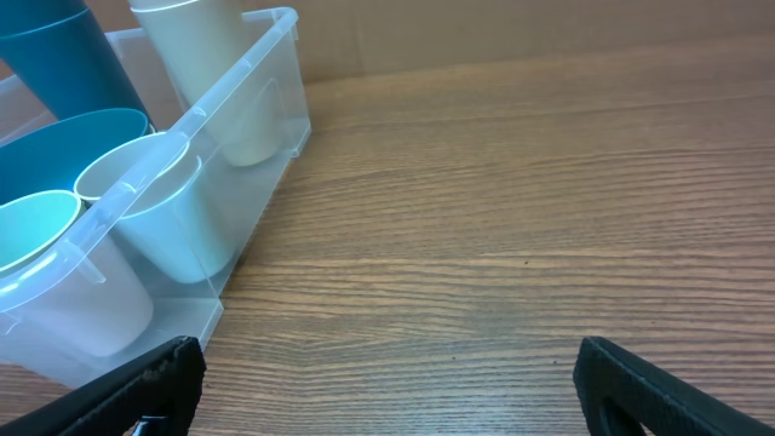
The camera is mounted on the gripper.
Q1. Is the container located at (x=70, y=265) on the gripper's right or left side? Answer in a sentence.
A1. It's left for the container located at (x=70, y=265).

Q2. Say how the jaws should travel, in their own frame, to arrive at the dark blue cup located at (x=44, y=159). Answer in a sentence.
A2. Shift 13.1 in left, 1.4 in down and 11.5 in forward.

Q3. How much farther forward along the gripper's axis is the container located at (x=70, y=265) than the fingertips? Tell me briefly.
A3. 2.8 in from the fingertips.

